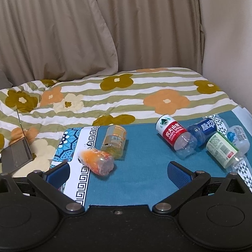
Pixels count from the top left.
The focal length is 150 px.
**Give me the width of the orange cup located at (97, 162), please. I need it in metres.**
approximately 0.056 m

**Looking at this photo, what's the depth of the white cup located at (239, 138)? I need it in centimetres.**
approximately 32.0 cm

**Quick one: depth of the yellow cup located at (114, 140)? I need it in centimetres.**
approximately 38.8 cm

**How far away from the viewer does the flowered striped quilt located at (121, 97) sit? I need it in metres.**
approximately 1.003 m

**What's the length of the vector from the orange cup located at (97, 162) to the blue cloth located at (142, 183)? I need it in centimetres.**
approximately 11.8 cm

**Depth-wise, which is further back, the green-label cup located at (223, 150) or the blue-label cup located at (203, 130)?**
the blue-label cup

